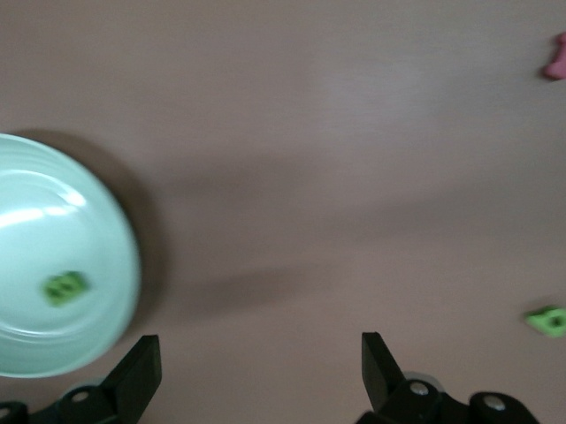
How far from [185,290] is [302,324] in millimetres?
106

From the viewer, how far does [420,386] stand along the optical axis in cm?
10.3

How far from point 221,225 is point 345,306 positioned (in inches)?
5.04

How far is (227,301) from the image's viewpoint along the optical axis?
11.71 inches

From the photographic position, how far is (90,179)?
250mm

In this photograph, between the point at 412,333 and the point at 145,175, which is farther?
the point at 412,333

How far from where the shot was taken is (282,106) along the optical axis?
10.45 inches

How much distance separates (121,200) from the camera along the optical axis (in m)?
0.280

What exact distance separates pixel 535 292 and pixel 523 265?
2.9 cm

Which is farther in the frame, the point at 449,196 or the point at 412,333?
the point at 412,333

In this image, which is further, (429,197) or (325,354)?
(325,354)

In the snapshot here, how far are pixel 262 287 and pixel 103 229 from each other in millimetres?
139

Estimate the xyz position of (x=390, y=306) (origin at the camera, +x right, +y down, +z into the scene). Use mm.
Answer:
(92, 82, 299)

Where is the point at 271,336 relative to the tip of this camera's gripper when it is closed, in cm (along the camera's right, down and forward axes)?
(-0.1, 5.0, 14.0)

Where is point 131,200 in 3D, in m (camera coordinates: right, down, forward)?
(-0.126, -0.010, 0.280)

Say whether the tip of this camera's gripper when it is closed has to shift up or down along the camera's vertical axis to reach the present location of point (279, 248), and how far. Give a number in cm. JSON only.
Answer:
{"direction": "up", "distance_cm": 3.0}

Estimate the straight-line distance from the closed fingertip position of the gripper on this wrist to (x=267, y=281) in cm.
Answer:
13.0

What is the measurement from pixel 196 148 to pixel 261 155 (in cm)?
5.1

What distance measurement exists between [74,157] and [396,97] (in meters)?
0.260

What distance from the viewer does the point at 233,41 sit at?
0.256 m

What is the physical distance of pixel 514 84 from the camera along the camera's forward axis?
26.3cm

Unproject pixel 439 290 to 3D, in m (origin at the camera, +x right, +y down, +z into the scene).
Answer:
(0.135, 0.067, 0.296)

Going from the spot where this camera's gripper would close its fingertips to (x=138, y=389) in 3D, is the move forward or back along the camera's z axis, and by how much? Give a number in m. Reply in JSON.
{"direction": "back", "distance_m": 0.039}

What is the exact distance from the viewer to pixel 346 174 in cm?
27.6

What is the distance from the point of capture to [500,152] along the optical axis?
0.273 m
